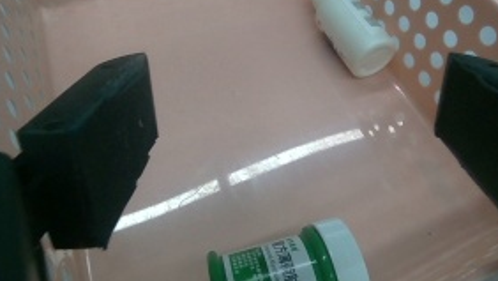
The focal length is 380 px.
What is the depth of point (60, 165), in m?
0.07
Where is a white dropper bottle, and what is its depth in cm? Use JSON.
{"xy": [366, 46], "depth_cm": 22.0}
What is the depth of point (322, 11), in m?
0.24
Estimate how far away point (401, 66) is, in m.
0.23
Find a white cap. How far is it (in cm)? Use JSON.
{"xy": [343, 248], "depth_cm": 14.4}
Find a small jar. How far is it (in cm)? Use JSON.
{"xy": [301, 273], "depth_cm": 14.0}
